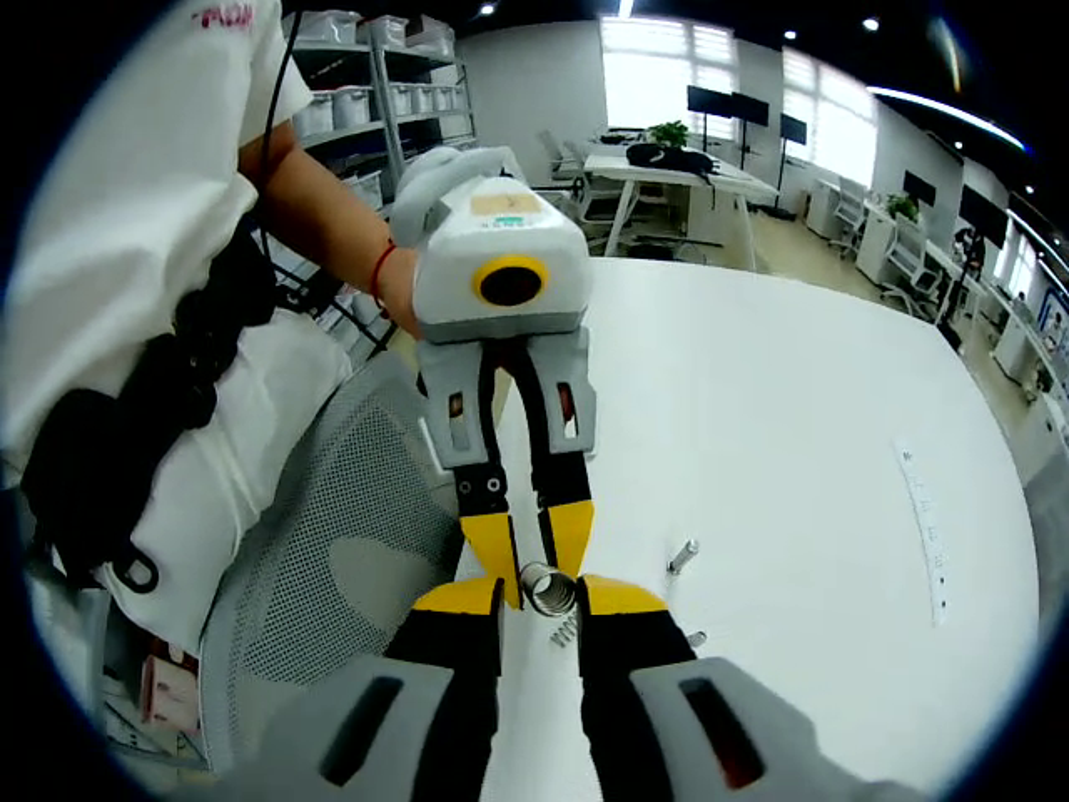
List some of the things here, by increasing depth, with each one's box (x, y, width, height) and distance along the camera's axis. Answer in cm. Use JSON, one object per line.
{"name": "gray mesh chair", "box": [200, 354, 263, 418], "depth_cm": 27.8}
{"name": "black bag", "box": [626, 144, 92, 36], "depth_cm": 159.7}
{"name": "green potted plant", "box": [648, 120, 40, 29], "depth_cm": 202.6}
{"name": "white office desk", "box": [585, 152, 193, 119], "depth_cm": 221.5}

